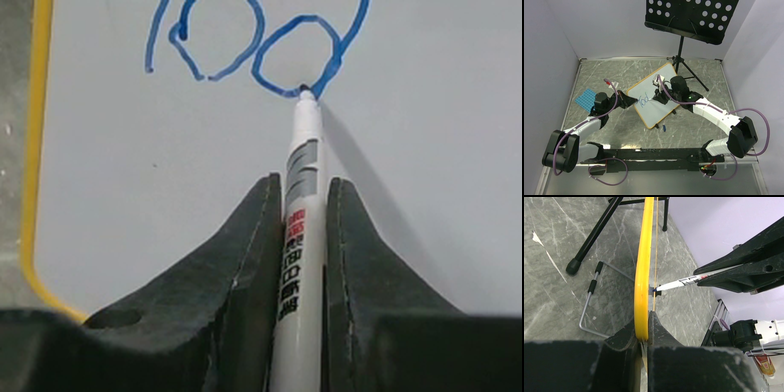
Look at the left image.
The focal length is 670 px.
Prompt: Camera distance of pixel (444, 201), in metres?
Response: 0.207 m

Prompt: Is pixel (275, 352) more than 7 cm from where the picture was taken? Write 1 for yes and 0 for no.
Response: 1

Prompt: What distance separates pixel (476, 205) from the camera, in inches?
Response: 8.0 in

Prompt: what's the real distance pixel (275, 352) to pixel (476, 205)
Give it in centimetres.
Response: 11.5 cm

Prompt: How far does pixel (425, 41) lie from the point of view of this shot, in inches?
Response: 7.0 in

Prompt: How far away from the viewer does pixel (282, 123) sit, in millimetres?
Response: 212 mm

